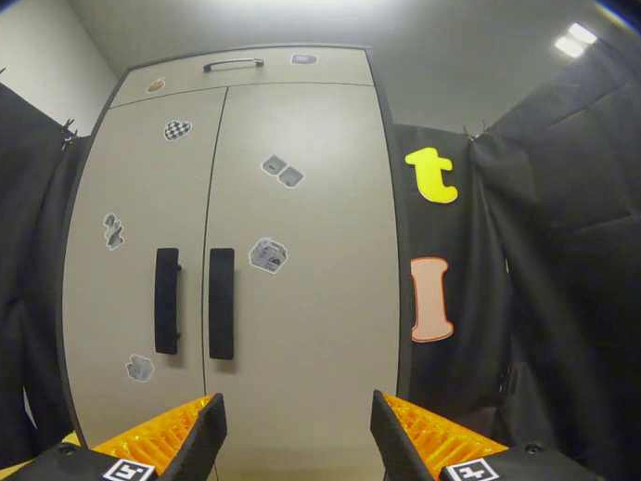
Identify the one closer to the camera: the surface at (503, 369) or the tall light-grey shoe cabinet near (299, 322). The tall light-grey shoe cabinet near (299, 322), I think.
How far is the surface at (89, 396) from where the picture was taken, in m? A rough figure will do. Roughly 0.30m from the viewpoint.
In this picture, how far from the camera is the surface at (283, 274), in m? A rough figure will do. The depth is 0.36m.
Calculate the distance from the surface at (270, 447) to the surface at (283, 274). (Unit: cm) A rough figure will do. I'd say 27cm.
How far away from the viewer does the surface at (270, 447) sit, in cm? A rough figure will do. That's 30cm.
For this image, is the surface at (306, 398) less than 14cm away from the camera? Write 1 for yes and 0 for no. 0
